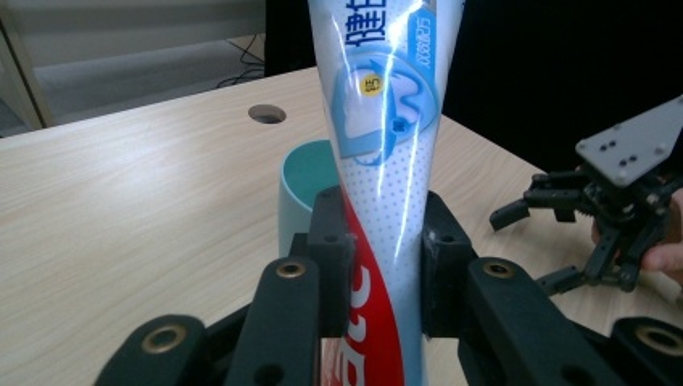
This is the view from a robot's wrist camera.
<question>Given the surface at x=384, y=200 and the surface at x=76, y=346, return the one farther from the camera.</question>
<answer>surface at x=76, y=346</answer>
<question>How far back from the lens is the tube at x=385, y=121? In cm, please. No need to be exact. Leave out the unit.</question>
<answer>8</answer>
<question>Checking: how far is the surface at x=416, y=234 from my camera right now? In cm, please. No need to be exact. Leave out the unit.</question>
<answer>9</answer>
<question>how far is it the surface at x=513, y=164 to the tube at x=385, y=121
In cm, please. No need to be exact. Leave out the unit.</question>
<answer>48</answer>
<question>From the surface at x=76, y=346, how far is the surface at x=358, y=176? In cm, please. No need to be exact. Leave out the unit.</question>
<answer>24</answer>
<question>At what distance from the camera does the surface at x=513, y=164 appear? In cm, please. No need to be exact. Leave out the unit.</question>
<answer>51</answer>
